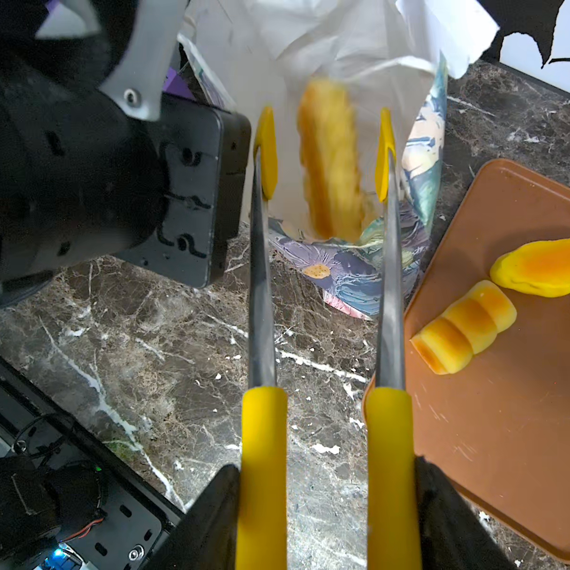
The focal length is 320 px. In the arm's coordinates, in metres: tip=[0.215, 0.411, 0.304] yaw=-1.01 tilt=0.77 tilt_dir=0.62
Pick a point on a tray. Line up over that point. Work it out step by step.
Tray: at (527, 424)
Spot straight below the gripper: (340, 421)
Error right in the picture ≈ 0.210 m
Error up in the picture ≈ -0.001 m
Picture right, in the arm's axes = (cos(yaw), sin(yaw)) = (cos(-1.01), sin(-1.01)) = (0.532, -0.847)
Picture up, in the arm's axes = (-sin(yaw), cos(yaw)) = (0.847, 0.532)
Move = error right × picture right + error up × picture up = 0.210 × (0.532, -0.847) + (-0.001) × (0.847, 0.532) = (0.111, -0.178) m
Target = tip + move = (0.215, 0.411) + (0.111, -0.178) = (0.326, 0.233) m
Distance to move = √(0.111² + (-0.178)²) = 0.210 m
Already lined up (within 0.02 m)? 0.210 ≥ 0.02, so no
